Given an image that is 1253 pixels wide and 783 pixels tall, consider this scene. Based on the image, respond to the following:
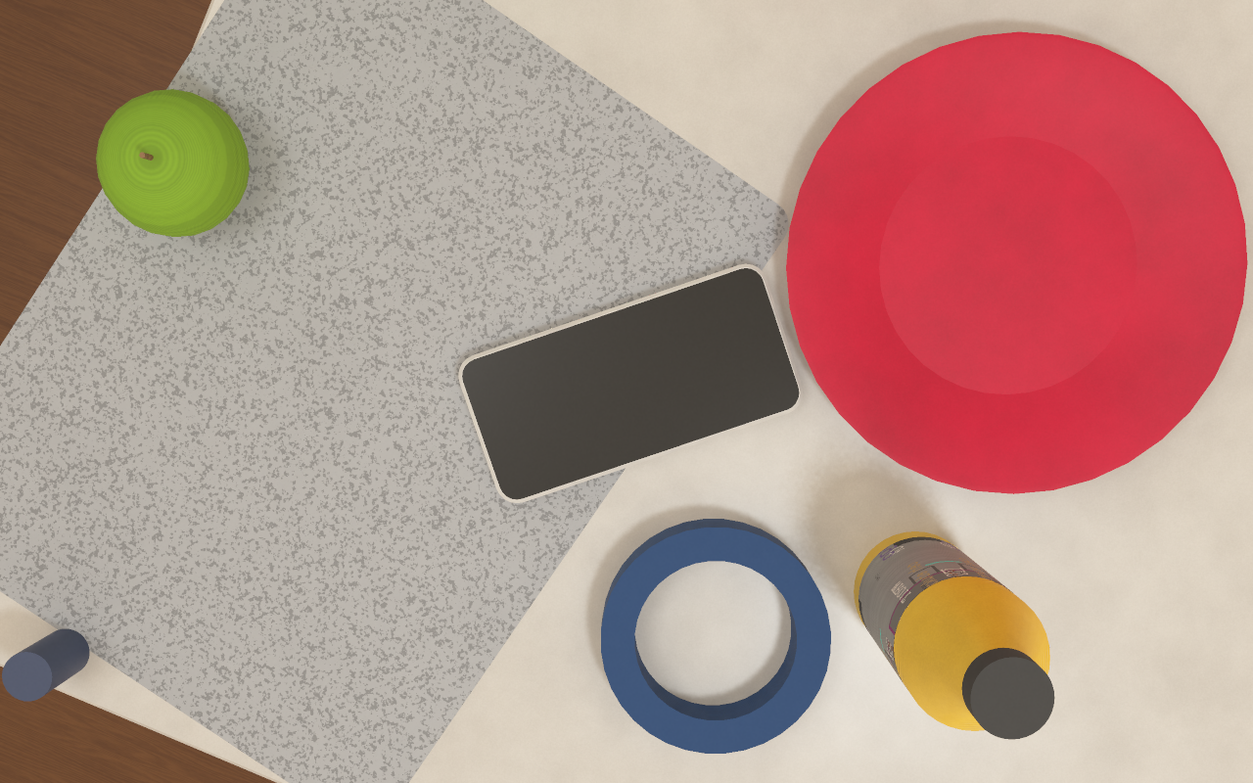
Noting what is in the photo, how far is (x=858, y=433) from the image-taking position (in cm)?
66.1

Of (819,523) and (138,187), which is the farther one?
(819,523)

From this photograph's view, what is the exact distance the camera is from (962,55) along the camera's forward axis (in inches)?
24.78

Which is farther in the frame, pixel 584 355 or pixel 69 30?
pixel 69 30

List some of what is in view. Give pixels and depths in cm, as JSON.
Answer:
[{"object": "bottle", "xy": [955, 636], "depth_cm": 52.3}, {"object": "phone", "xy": [630, 384], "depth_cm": 65.1}]

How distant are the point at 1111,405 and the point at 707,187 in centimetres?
21.6

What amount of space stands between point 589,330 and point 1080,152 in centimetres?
24.4

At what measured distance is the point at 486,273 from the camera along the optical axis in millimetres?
656

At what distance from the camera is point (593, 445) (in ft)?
2.143

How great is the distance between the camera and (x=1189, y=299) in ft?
2.106

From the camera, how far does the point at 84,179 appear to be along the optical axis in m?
1.403

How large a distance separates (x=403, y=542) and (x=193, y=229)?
0.176m

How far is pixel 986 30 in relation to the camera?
0.646 metres

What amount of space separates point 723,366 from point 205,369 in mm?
248

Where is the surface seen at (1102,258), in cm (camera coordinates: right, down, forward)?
(22.4, -6.3, 64.9)

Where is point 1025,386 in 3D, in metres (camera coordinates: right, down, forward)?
(0.189, -0.003, 0.654)

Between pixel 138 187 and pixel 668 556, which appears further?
pixel 668 556

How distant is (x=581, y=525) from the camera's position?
0.665 metres
